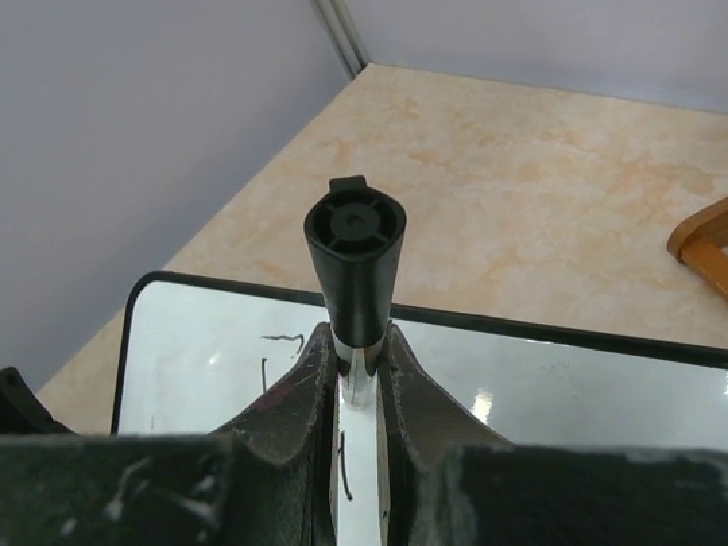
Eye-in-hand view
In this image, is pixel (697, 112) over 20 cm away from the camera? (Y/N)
Y
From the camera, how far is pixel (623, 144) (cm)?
46.4
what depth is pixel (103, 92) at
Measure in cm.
57.7
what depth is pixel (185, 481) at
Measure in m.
0.034
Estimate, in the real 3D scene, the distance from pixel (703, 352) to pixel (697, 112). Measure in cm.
38.4
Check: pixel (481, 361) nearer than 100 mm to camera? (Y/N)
N
